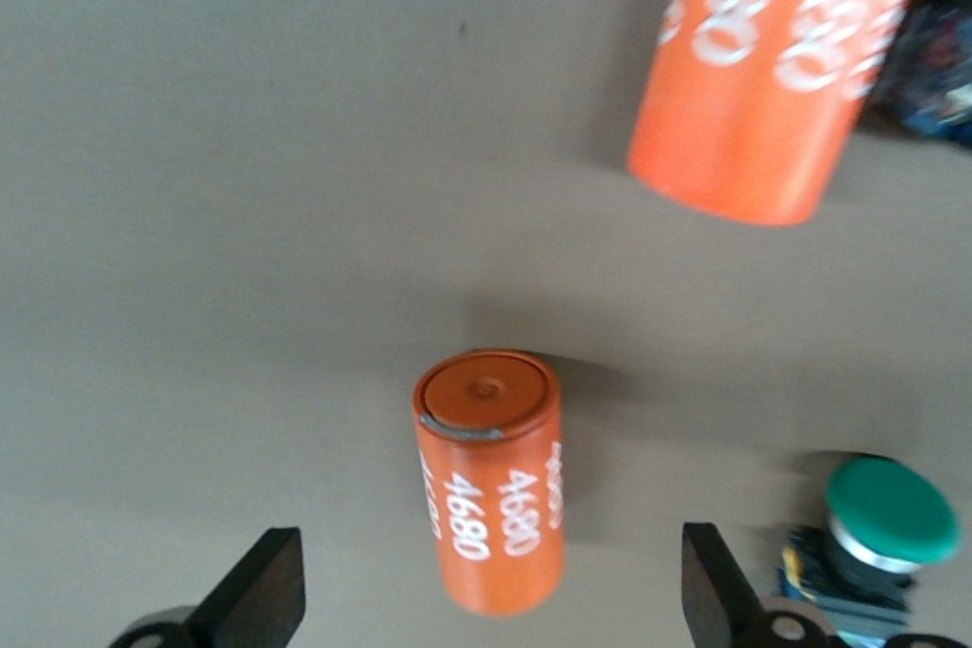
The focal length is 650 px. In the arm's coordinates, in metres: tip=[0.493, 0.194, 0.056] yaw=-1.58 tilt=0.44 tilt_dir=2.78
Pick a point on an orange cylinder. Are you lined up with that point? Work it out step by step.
Orange cylinder: at (490, 479)
Spot straight below the gripper: (515, 466)
Gap right in the image ≈ -0.007 m
Gap up in the image ≈ -0.004 m
Image right, in the arm's axes = (cos(yaw), sin(yaw)) = (cos(-1.58), sin(-1.58)) = (-0.009, -1.000)
Image up, in the arm's axes = (-sin(yaw), cos(yaw)) = (1.000, -0.009)
Move = gap right × image right + gap up × image up = -0.007 × (-0.009, -1.000) + (-0.004) × (1.000, -0.009) = (-0.004, 0.007) m
Goal = tip + move = (0.493, 0.194) + (-0.004, 0.007) = (0.489, 0.201) m
Length of the move = √((-0.004)² + 0.007²) = 0.008 m
Lined up (within 0.02 m)? 0.008 < 0.02, so yes
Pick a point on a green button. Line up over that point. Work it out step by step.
Green button: at (881, 529)
Spot straight below the gripper: (515, 466)
Gap right in the image ≈ 0.109 m
Gap up in the image ≈ -0.024 m
Image right, in the arm's axes = (cos(yaw), sin(yaw)) = (cos(-1.58), sin(-1.58)) = (-0.009, -1.000)
Image up, in the arm's axes = (-sin(yaw), cos(yaw)) = (1.000, -0.009)
Move = gap right × image right + gap up × image up = 0.109 × (-0.009, -1.000) + (-0.024) × (1.000, -0.009) = (-0.025, -0.109) m
Goal = tip + move = (0.493, 0.194) + (-0.025, -0.109) = (0.468, 0.085) m
Length of the move = √((-0.025)² + (-0.109)²) = 0.112 m
Lined up before the move (within 0.02 m)? 0.112 ≥ 0.02, so no
